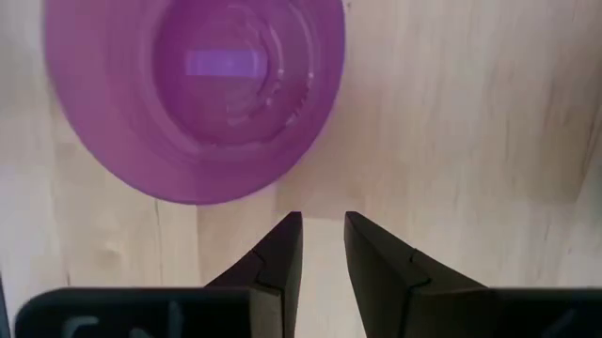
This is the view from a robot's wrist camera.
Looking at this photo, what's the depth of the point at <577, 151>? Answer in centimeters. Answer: 13.1 centimeters
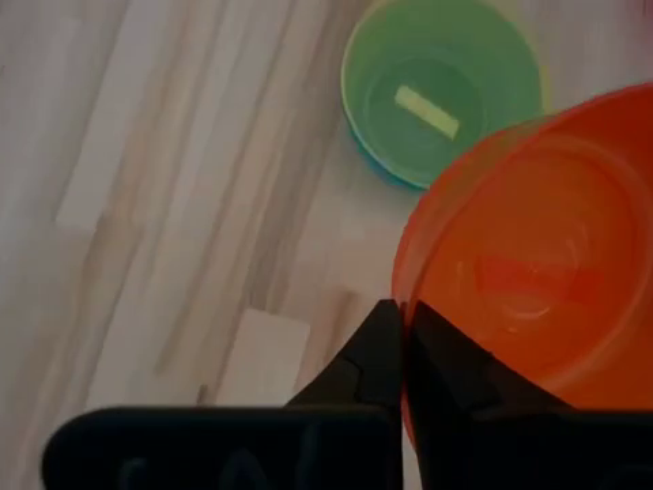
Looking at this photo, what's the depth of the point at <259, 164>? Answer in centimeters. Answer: 28.2 centimeters
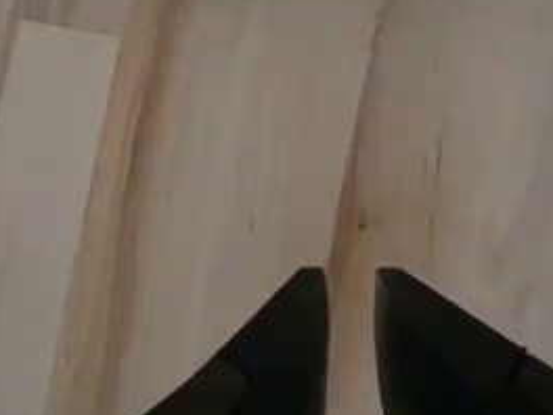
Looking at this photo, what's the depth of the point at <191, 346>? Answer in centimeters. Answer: 25.2 centimeters
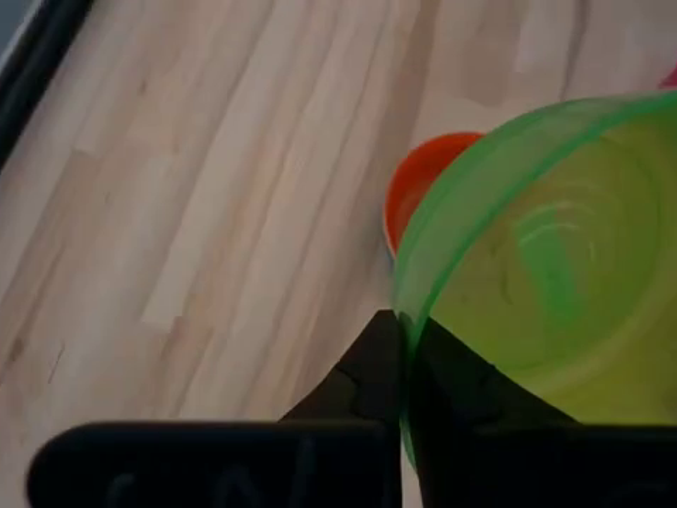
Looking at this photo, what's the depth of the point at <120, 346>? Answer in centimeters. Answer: 31.6 centimeters
